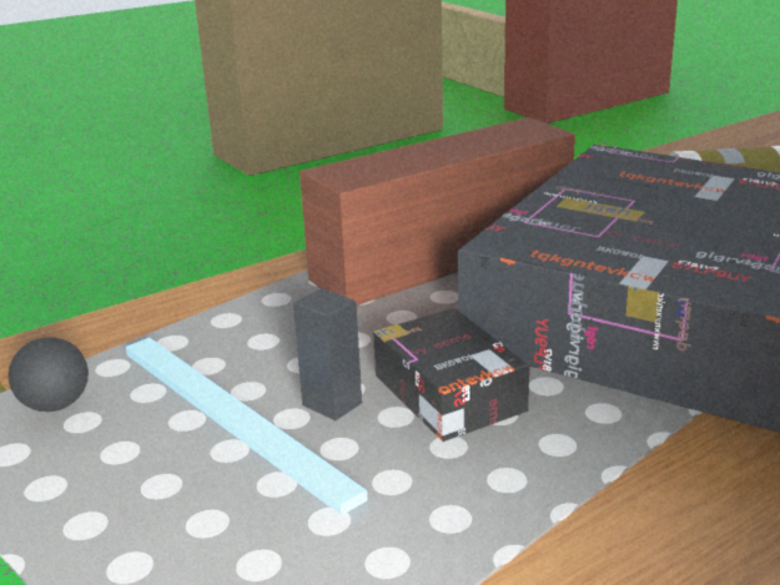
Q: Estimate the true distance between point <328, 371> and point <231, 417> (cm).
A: Around 5.8 cm.
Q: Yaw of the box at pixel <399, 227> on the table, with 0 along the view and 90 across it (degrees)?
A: Around 58 deg.
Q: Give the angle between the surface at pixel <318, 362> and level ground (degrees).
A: Around 90 deg.
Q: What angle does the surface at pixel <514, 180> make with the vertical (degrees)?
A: Around 0 deg.
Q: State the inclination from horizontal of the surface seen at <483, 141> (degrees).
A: Around 0 deg.
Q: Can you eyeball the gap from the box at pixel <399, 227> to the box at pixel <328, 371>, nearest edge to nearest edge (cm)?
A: Around 9.5 cm.
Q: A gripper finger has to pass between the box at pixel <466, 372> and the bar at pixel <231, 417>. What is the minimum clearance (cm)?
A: Around 5.6 cm.
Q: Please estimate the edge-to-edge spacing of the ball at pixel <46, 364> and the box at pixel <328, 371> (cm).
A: Around 11.5 cm.
